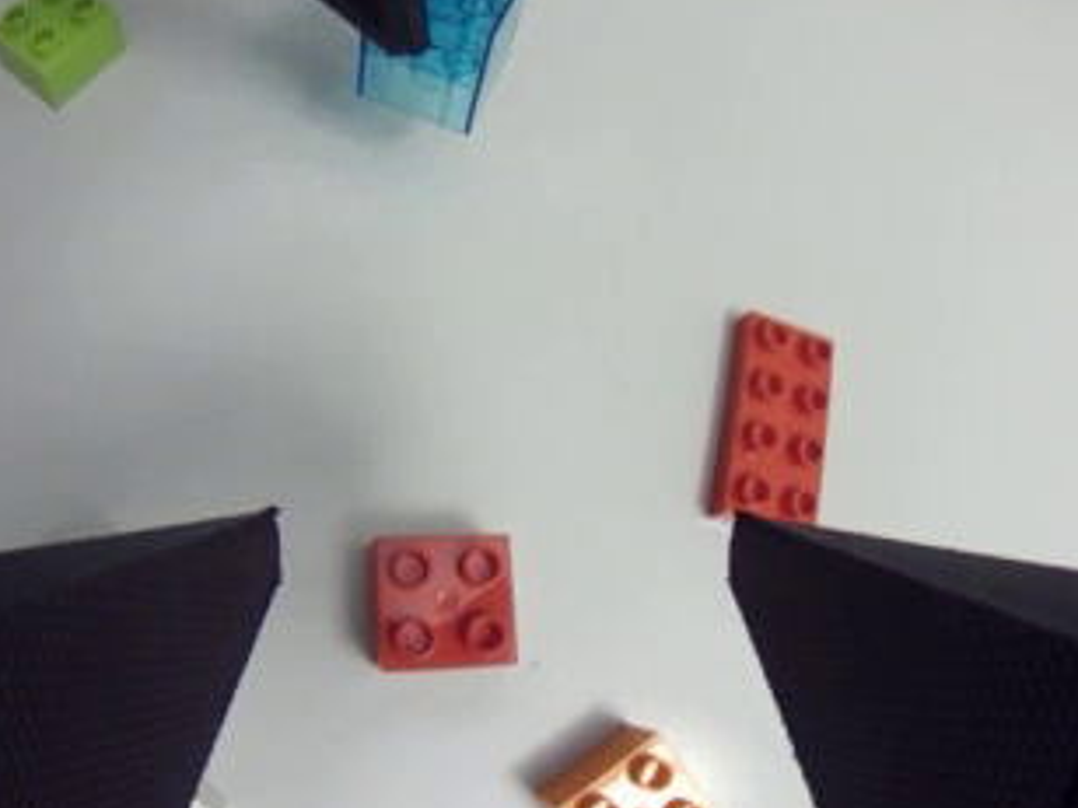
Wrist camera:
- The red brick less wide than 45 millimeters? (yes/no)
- yes
